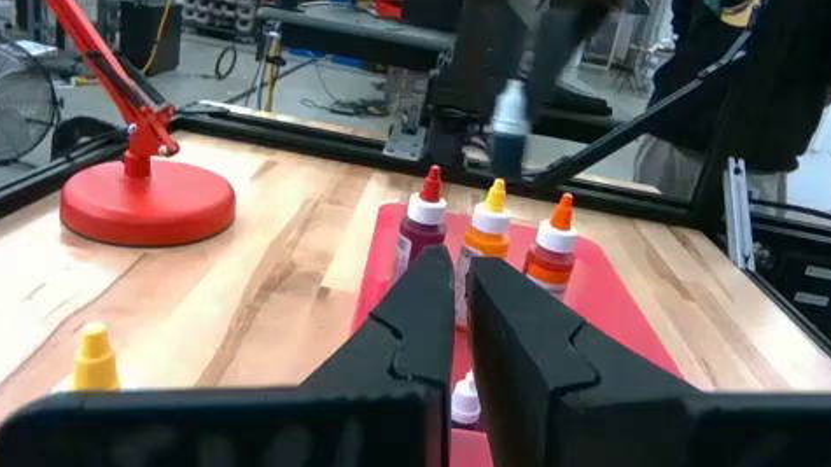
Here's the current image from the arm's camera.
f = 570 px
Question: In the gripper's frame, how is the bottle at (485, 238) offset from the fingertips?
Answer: It's 4.6 cm right, 14.7 cm down and 31.3 cm forward.

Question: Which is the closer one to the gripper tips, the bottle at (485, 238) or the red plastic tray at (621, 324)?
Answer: Should be the bottle.

